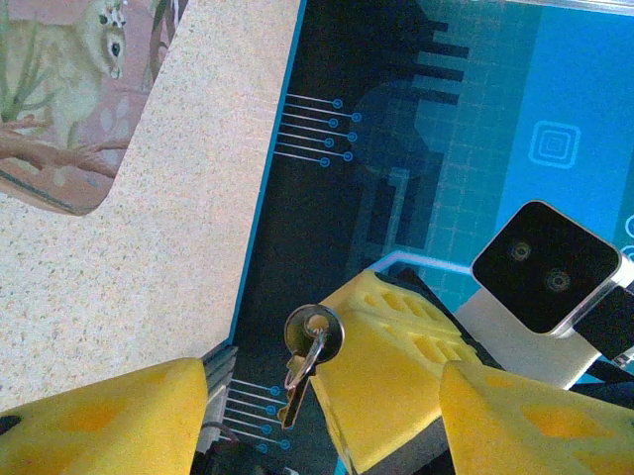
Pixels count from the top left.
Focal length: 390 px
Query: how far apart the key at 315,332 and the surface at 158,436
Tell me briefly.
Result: It's about 1.6 inches.
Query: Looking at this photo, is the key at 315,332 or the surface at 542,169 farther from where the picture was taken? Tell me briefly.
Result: The surface at 542,169 is more distant.
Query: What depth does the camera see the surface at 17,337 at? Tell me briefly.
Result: The surface at 17,337 sits about 8.8 inches away.
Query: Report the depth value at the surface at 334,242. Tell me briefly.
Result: It's about 27.6 inches away.
